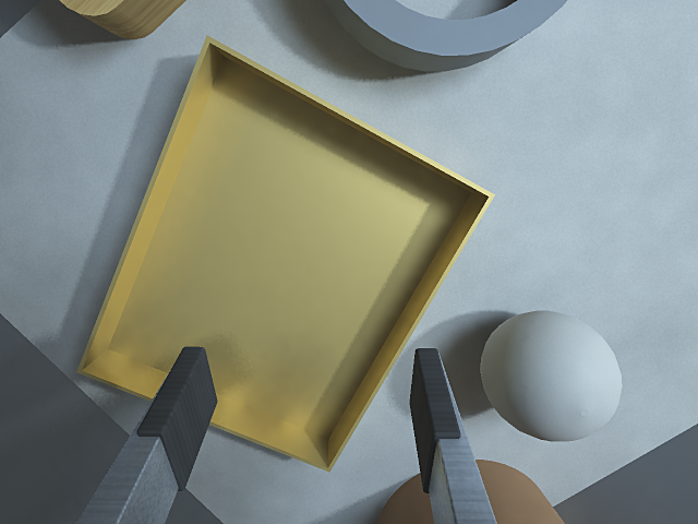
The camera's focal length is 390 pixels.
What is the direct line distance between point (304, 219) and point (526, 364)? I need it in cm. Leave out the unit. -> 10
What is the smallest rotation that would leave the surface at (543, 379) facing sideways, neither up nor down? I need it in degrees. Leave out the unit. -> 53
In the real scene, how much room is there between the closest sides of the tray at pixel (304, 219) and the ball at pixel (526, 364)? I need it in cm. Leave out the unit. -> 3
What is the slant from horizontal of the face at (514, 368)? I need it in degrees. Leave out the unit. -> 63
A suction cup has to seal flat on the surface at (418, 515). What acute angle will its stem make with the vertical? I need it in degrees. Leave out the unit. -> 86
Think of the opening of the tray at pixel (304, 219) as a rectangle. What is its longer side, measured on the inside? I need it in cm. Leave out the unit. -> 13
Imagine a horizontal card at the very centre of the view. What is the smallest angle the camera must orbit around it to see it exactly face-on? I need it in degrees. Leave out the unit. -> 15
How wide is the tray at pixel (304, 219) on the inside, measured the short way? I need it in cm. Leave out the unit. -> 11
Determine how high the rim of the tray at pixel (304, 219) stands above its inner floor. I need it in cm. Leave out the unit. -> 2
